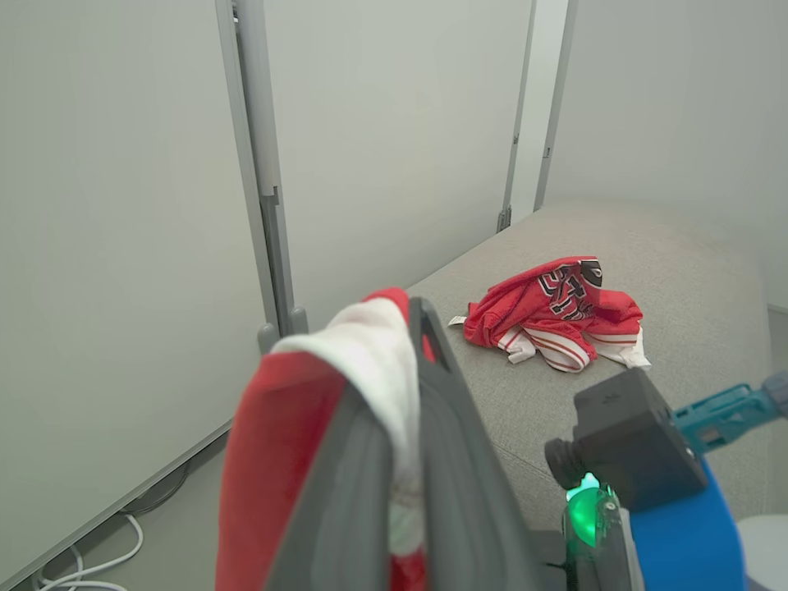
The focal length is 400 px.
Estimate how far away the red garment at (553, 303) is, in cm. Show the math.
Physical span: about 20.1 cm
Edge pixels: (486, 294), (642, 316)
Span in pixels = sqrt((642 - 486)^2 + (316 - 294)^2) = 158 px
Distance from the camera = focal length * physical span / span in pixels = 400 * 20.1 / 158 = 50.9 cm
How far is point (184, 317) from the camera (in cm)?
64.0
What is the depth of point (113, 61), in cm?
46.7
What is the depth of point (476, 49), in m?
1.113
